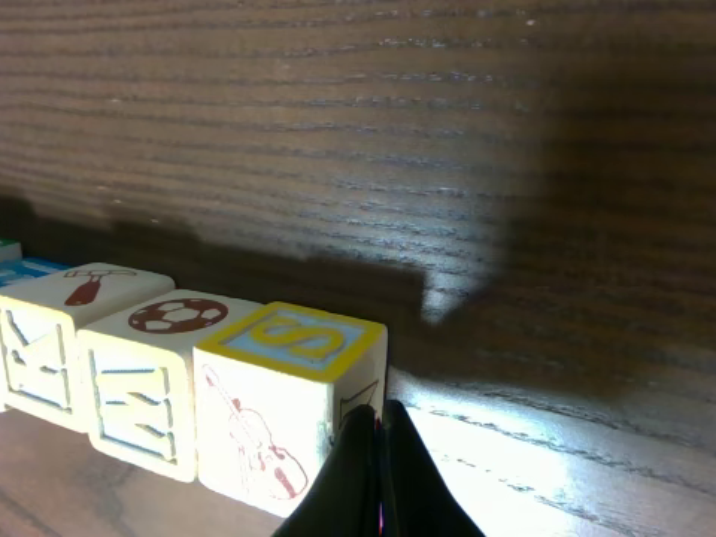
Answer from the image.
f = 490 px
- fingers to the cube at (291, 366) how far
Tell me briefly.
- The cube at (291, 366) is 2.4 cm away.
